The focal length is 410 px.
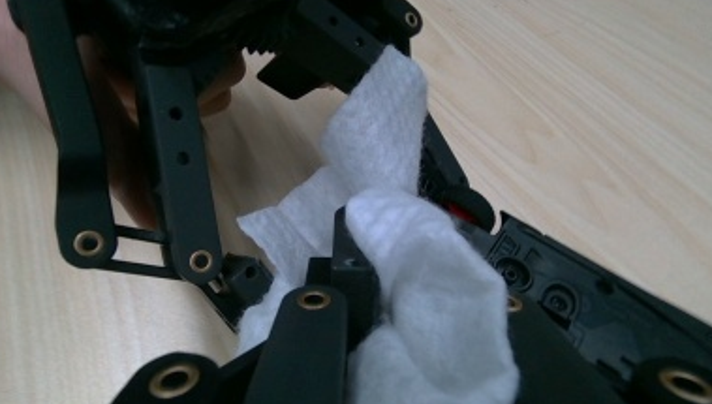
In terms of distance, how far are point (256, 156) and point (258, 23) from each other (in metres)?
0.08

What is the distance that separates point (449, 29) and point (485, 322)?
0.776 ft

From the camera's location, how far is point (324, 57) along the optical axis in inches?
4.70

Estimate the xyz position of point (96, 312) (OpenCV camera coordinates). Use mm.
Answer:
(-87, 37, 133)

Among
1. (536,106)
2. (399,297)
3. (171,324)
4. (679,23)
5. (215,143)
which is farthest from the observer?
(679,23)

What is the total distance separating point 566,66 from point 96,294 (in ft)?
0.86

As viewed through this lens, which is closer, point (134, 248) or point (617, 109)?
point (134, 248)

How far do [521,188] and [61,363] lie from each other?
7.21 inches

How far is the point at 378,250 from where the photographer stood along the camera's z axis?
7.9cm

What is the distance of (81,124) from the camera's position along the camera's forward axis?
0.231ft

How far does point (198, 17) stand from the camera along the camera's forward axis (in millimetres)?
94

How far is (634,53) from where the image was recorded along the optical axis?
0.839ft

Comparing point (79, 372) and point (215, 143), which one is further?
point (215, 143)

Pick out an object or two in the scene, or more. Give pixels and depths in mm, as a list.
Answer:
- white wipe (416, 290): 72 mm

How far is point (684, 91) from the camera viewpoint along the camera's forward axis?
236 mm

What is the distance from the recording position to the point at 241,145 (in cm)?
18.4

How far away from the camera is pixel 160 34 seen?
0.09 metres

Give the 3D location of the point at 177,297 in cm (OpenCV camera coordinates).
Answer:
(-6.2, 3.3, 13.9)
